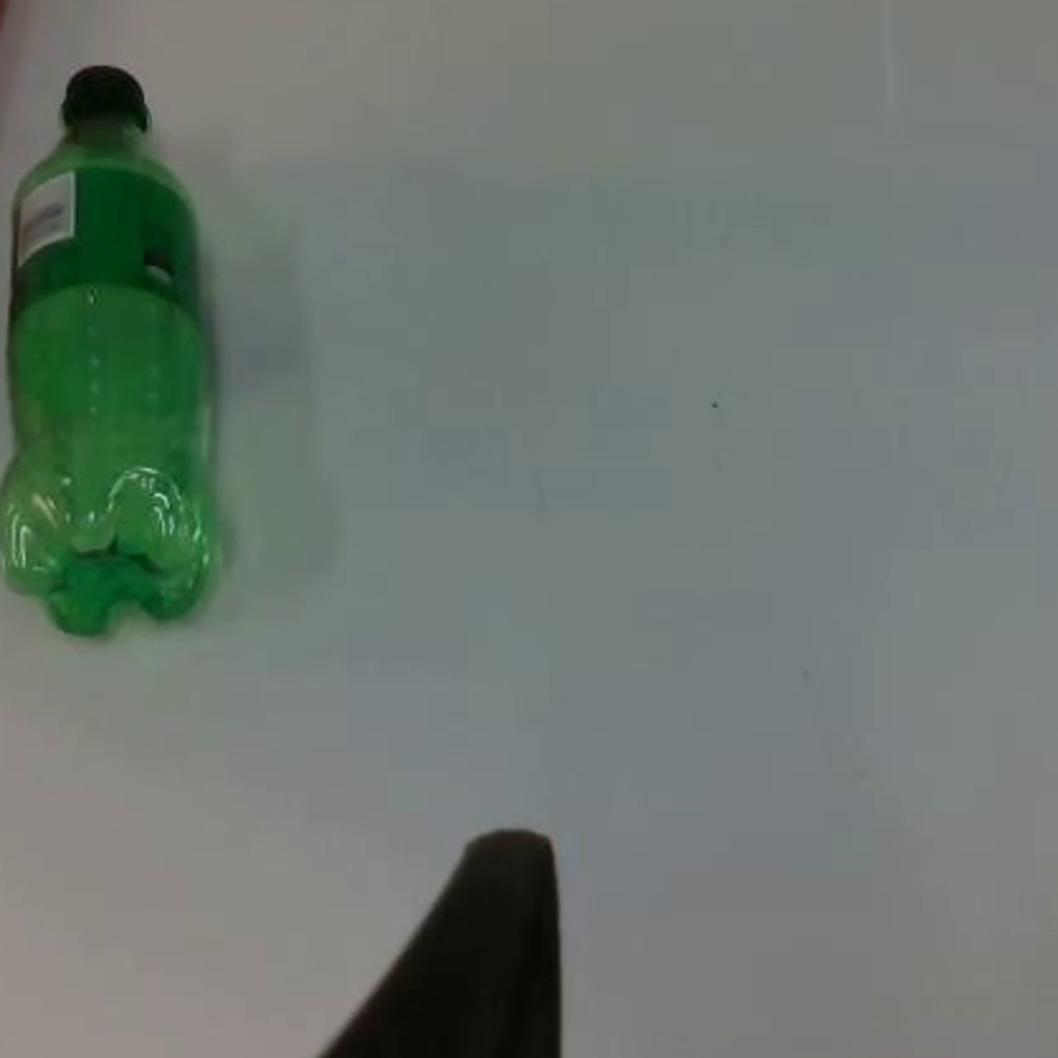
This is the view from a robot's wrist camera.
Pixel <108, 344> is 6 cm above the table.
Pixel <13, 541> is 4 cm above the table.
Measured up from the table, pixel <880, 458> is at 0 cm.
